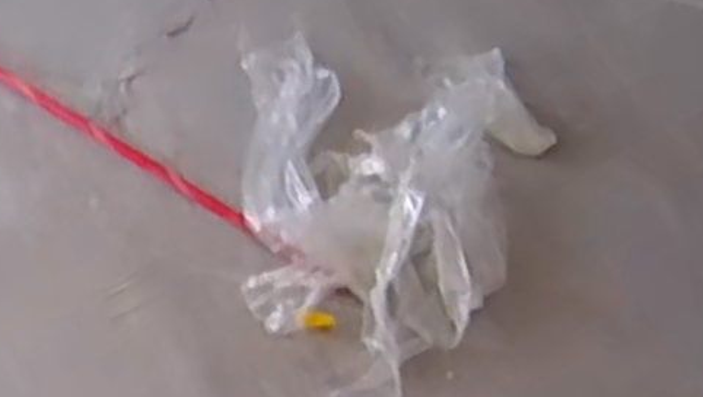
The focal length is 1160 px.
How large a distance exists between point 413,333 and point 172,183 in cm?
48.8

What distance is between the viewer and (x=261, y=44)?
6.878 feet

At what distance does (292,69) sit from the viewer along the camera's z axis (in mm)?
2080

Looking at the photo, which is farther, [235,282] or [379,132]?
[379,132]

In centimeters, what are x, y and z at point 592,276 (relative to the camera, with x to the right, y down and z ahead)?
(39.2, 12.7, 187.9)

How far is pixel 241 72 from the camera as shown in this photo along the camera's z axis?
2.084m

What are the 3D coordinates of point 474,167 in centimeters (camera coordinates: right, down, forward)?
(20.8, -5.3, 195.1)

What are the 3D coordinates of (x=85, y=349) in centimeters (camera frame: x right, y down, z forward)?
(-40.7, 23.1, 177.7)

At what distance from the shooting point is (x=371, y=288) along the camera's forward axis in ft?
6.036

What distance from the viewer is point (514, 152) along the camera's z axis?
1987mm

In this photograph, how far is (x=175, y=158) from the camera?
198.1 centimetres

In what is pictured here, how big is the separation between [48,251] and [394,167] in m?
0.584

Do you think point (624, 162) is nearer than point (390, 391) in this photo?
No

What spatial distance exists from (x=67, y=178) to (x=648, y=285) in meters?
0.978

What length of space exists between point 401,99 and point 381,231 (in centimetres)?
30.1

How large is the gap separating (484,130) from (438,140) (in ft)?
0.296

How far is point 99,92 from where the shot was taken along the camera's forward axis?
2127mm

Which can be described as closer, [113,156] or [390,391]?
[390,391]

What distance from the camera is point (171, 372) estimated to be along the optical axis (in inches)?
69.50

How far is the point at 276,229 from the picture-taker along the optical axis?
1.865 meters

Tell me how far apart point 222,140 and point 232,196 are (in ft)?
0.371
